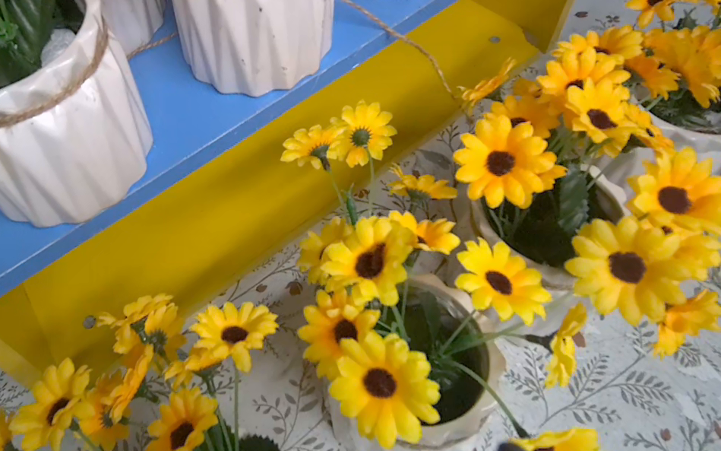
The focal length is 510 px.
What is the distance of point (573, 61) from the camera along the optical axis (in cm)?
27.9

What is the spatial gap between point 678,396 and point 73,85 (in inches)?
14.71

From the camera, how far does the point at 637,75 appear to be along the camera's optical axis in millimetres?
303

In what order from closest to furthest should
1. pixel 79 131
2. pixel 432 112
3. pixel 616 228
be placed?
pixel 79 131, pixel 616 228, pixel 432 112

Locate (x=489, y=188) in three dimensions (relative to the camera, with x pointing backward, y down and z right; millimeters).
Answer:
(-251, -17, 54)

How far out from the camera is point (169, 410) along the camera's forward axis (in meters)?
0.217

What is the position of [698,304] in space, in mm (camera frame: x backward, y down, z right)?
(-260, 29, 135)

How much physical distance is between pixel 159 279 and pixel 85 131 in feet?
0.611

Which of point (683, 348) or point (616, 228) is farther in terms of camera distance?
point (683, 348)

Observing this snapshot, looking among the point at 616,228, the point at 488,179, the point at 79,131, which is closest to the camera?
the point at 79,131

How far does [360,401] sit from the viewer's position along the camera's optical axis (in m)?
0.203

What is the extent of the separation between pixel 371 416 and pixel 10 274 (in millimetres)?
171

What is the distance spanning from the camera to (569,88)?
262 millimetres

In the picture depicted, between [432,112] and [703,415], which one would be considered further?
[432,112]

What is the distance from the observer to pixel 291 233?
1.296ft

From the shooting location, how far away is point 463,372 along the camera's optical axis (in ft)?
0.947

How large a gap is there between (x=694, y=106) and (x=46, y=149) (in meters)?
0.399

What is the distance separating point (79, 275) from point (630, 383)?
0.369m

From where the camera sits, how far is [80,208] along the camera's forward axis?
217 millimetres

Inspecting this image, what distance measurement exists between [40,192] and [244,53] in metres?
0.119

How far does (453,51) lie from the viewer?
0.500m

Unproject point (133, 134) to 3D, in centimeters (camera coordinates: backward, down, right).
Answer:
(-22.3, -4.0, -10.8)

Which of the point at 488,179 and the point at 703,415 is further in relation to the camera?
the point at 703,415
